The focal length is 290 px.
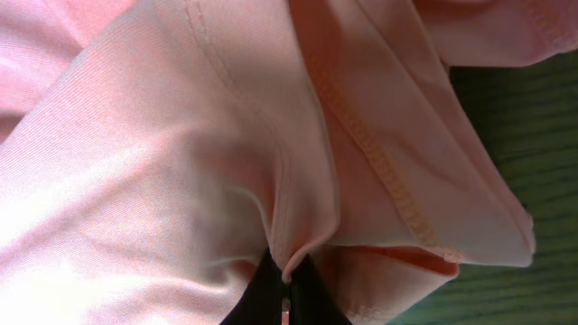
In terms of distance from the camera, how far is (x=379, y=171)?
0.283 ft

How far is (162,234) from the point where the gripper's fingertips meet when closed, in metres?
0.043

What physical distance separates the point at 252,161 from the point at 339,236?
0.035m

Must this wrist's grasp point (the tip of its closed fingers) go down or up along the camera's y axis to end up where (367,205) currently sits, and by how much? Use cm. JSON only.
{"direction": "up", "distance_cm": 2.2}

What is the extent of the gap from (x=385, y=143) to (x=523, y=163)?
0.039 meters

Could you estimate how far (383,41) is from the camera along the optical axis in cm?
7.8

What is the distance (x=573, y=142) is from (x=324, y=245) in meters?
0.075

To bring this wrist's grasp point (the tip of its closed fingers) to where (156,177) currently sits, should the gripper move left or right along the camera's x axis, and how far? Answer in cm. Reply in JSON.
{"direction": "left", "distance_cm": 4.1}

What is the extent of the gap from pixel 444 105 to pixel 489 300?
2.62 inches

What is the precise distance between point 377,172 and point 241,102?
0.045 m

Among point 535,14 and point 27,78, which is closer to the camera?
point 535,14

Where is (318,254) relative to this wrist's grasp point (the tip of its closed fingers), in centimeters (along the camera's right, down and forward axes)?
(1.1, -0.4, 0.1)

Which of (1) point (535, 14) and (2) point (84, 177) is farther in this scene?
(2) point (84, 177)

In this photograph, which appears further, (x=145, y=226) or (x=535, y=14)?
(x=145, y=226)

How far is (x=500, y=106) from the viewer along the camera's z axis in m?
0.080

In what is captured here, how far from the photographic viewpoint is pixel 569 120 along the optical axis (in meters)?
0.078

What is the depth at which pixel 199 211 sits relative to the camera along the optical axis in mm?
94

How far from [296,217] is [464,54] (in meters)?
0.064

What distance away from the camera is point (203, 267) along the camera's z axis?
0.101m

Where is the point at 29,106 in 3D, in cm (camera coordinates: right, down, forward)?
(-8.6, -1.8, 9.7)

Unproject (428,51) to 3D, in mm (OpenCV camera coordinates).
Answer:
(38, -29, 77)

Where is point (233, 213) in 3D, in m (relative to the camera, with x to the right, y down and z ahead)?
(-0.017, 0.017, 0.094)

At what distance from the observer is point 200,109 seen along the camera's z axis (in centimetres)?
8.7

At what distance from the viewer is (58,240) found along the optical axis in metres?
0.106

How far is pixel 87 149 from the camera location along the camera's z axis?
0.094 meters
